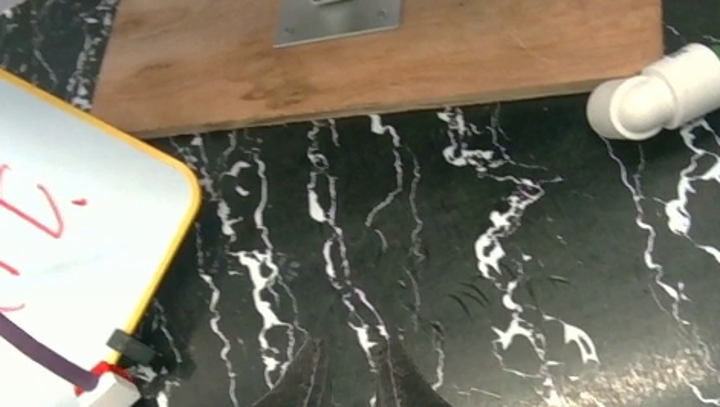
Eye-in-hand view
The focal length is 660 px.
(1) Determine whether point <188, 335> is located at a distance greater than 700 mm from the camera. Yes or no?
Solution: no
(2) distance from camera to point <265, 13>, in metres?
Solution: approximately 0.534 m
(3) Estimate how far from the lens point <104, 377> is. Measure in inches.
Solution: approximately 16.3 in
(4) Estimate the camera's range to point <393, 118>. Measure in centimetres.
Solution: approximately 46.4 cm
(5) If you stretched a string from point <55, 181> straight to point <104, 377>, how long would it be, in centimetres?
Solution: approximately 13.5 cm
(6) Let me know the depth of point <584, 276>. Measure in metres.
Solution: approximately 0.372 m
